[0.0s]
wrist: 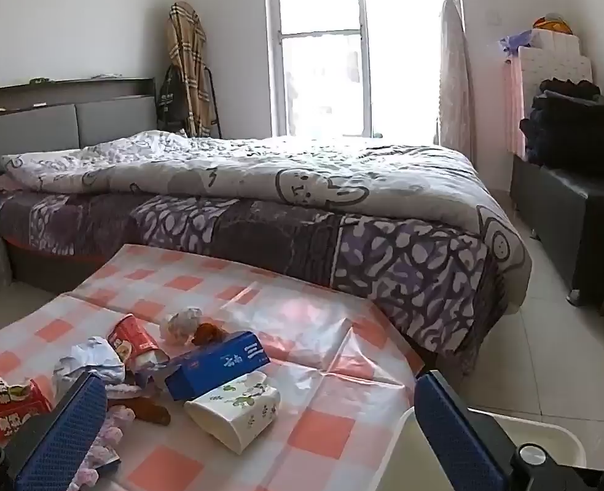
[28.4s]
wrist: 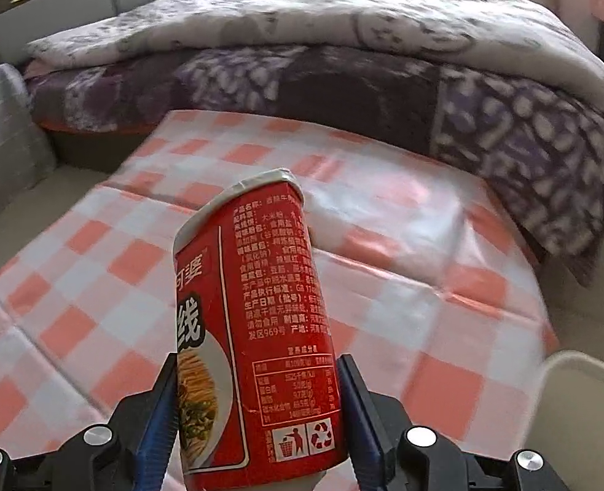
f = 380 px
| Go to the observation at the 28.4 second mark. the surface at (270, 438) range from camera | 8.2 centimeters. |
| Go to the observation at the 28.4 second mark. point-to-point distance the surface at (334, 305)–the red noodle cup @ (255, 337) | 23.9 centimeters. |
